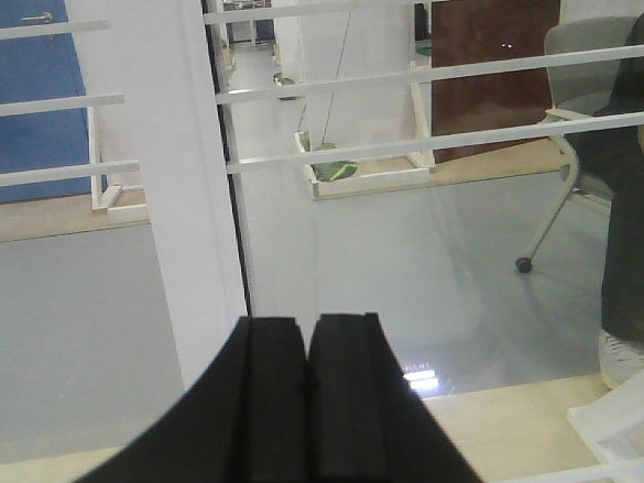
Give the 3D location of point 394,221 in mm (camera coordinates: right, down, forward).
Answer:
(76, -21, 566)

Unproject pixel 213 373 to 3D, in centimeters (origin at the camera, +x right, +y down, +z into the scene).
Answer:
(-1.8, 2.2, 9.1)

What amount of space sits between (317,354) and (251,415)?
16 millimetres

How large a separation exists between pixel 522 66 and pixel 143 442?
0.512 meters

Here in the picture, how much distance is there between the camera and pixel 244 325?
106 millimetres

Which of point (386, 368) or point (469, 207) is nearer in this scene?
point (386, 368)

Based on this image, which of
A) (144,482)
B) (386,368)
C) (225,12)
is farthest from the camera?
(225,12)

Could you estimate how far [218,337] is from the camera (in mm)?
586

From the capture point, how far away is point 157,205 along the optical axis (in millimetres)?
516

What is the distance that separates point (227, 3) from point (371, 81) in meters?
0.143

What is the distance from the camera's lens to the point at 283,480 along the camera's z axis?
0.075 meters

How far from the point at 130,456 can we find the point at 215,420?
0.042 ft

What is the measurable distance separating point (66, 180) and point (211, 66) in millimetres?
188

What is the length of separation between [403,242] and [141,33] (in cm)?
32.5

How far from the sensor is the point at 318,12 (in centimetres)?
46.4

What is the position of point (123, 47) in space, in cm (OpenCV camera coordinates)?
(-17.0, -16.6, 45.6)

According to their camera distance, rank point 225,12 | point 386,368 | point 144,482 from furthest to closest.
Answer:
point 225,12 → point 386,368 → point 144,482

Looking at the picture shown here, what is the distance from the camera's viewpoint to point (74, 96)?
473mm

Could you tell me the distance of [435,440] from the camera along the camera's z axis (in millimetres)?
79

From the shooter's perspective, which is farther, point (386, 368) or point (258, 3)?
point (258, 3)

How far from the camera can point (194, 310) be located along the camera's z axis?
22.23 inches

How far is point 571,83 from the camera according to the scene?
0.520 meters

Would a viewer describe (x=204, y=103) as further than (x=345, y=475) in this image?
Yes
